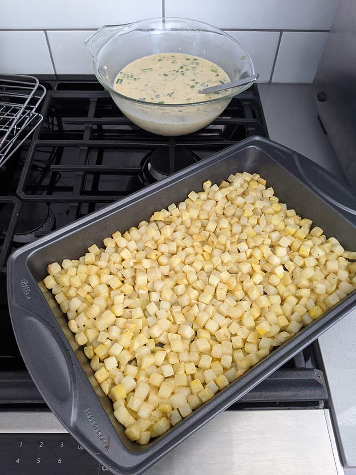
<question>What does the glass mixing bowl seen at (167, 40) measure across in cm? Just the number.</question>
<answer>25.0</answer>
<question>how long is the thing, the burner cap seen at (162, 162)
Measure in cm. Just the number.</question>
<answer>8.3</answer>
